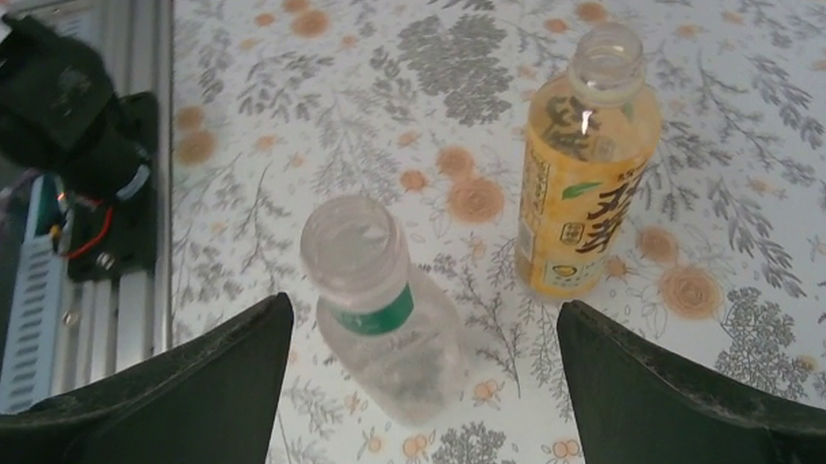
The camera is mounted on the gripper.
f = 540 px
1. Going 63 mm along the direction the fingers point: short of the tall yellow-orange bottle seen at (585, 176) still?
yes
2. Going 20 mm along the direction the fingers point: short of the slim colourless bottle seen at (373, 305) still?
yes
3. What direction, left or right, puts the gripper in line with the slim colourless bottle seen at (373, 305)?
Left, no doubt.
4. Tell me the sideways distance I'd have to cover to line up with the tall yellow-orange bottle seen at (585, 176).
Close to 2.9 in to the right.
